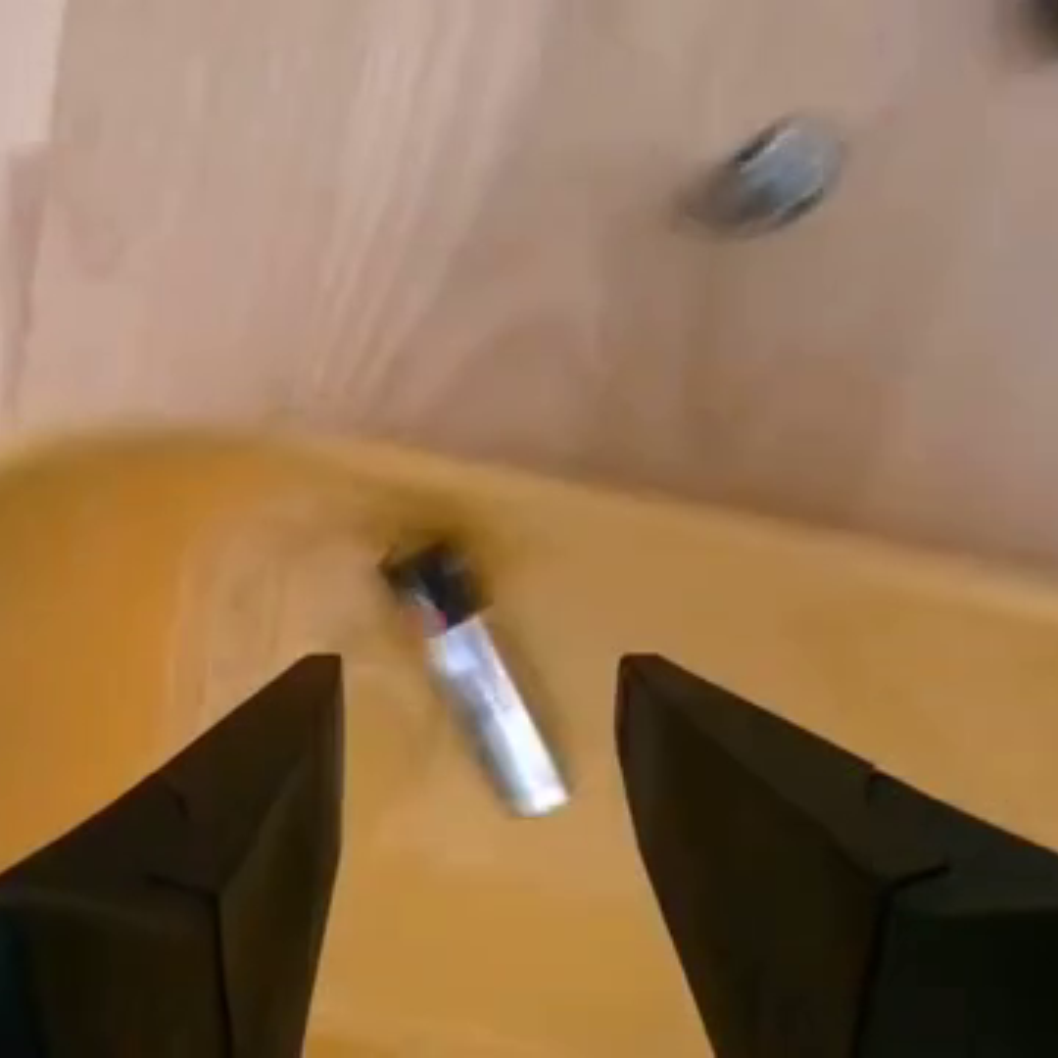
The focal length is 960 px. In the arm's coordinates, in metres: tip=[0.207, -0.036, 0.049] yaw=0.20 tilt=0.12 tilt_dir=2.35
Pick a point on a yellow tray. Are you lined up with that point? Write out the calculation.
Yellow tray: at (136, 568)
Spot straight below the gripper: (488, 563)
Error right in the picture ~ -0.044 m
Error up in the picture ~ 0.012 m
Picture right, in the arm's axes = (cos(yaw), sin(yaw)) = (cos(0.20), sin(0.20)) = (0.980, 0.199)
Picture up, in the arm's axes = (-sin(yaw), cos(yaw)) = (-0.199, 0.980)
Move = error right * picture right + error up * picture up = -0.044 * (0.980, 0.199) + 0.012 * (-0.199, 0.980) = (-0.046, 0.003) m
Goal = tip + move = (0.207, -0.036) + (-0.046, 0.003) = (0.161, -0.033) m
Length of the move = sqrt((-0.046)**2 + 0.003**2) = 0.046 m
Lined up (within 0.02 m)? 0.046 >= 0.02, so no
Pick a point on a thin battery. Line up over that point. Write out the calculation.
Thin battery: at (430, 571)
Spot straight below the gripper: (488, 563)
Error right in the picture ~ -0.009 m
Error up in the picture ~ -0.001 m
Picture right, in the arm's axes = (cos(yaw), sin(yaw)) = (cos(0.20), sin(0.20)) = (0.980, 0.199)
Picture up, in the arm's axes = (-sin(yaw), cos(yaw)) = (-0.199, 0.980)
Move = error right * picture right + error up * picture up = -0.009 * (0.980, 0.199) + (-0.001) * (-0.199, 0.980) = (-0.009, -0.003) m
Goal = tip + move = (0.207, -0.036) + (-0.009, -0.003) = (0.198, -0.039) m
Length of the move = sqrt((-0.009)**2 + (-0.003)**2) = 0.009 m
Lined up to begin with (within 0.02 m)? 0.009 < 0.02, so yes
